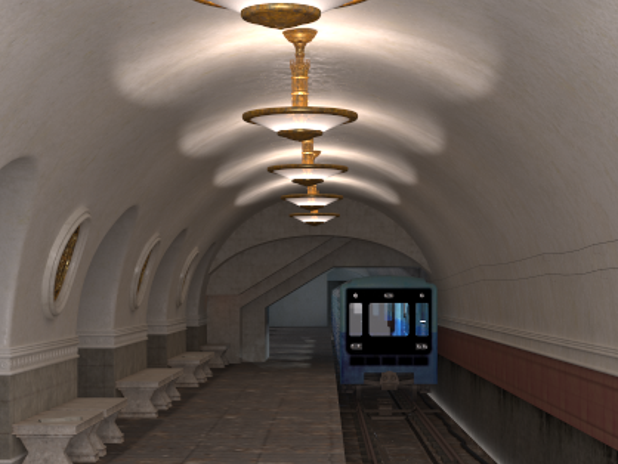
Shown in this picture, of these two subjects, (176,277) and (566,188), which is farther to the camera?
(176,277)

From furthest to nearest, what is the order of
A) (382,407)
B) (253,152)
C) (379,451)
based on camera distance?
(382,407) → (379,451) → (253,152)

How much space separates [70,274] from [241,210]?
44.9 ft

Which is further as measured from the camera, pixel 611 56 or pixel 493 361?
pixel 493 361

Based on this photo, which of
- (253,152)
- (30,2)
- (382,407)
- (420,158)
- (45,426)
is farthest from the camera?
(382,407)

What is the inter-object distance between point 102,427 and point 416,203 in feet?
33.6

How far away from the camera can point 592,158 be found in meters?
10.6

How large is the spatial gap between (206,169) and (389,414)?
43.1 feet

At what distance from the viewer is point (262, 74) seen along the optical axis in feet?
44.2

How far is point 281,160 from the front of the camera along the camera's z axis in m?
21.9

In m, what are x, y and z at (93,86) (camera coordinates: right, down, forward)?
(-1.75, -1.18, 10.66)

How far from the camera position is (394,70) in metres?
12.8

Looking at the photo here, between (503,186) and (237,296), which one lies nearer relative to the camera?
(503,186)

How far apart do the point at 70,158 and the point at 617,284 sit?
5036 mm

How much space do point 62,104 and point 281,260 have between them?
21.2m

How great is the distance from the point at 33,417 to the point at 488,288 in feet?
32.1

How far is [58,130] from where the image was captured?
35.7 feet

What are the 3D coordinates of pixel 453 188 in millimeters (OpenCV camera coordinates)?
(2037, -611, 18676)

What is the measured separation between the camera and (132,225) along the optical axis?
1747 cm

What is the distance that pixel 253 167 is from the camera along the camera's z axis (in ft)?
71.3

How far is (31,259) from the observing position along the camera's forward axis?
12438 mm

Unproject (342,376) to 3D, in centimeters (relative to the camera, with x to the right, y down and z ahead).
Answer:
(74, 321, 2911)

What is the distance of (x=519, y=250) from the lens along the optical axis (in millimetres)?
16539
